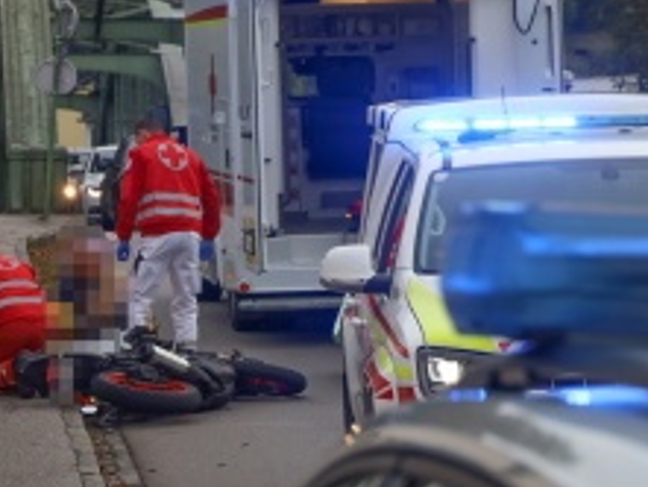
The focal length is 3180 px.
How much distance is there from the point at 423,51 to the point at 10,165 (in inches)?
824

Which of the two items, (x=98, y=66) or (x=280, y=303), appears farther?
(x=98, y=66)

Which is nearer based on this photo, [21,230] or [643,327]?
[643,327]

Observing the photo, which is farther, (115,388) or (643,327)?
(115,388)

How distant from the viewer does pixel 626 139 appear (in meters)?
14.0

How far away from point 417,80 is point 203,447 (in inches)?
416

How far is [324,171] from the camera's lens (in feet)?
89.5

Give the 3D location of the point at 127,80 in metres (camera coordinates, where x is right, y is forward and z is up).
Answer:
(-4.28, 69.65, 3.54)

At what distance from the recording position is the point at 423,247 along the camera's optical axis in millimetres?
13759

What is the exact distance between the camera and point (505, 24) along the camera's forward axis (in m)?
26.0

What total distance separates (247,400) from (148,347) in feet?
3.27

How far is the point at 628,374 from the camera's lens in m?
2.47

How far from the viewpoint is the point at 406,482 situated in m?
3.01

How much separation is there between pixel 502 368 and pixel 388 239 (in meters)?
11.5

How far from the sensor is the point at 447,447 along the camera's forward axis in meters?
2.83

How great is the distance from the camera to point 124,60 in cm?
6113

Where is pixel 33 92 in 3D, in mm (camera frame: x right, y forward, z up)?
(-4354, 47964, 2263)

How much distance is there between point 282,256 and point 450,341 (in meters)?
12.6

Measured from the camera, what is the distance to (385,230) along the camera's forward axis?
1467cm

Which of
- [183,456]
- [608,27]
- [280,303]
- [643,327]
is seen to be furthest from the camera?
[608,27]

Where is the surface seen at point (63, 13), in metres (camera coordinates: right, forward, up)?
(-3.31, 40.61, 2.92)

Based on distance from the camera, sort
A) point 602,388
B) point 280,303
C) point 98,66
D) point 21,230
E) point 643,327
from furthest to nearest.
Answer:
point 98,66 → point 21,230 → point 280,303 → point 602,388 → point 643,327

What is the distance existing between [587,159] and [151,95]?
53.7m
